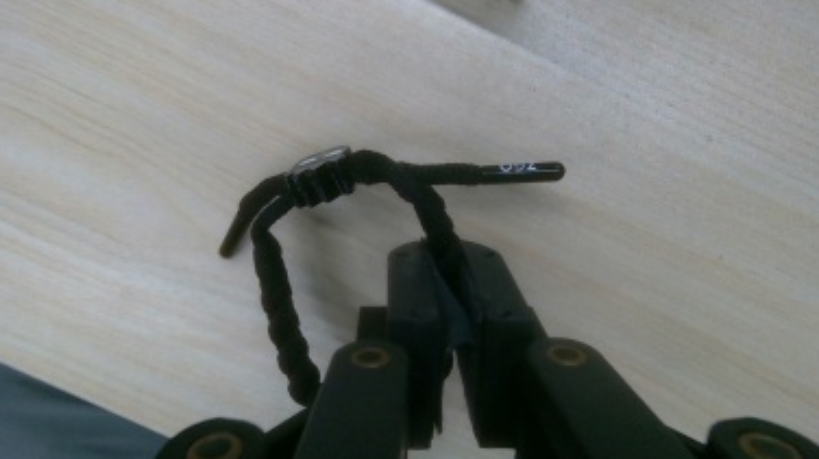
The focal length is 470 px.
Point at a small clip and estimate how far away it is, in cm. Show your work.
Pixel: (321, 179)
Edges: (288, 189), (346, 169)
Apparent span = sqrt((346 - 288)^2 + (189 - 169)^2) = 61 px
Actual span ≈ 1.2 cm
Distance = focal length * actual span / apparent span = 470 * 1.2 / 61 = 9.2 cm
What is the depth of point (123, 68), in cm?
12.2
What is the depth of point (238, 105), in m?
0.122
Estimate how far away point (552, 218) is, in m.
0.124
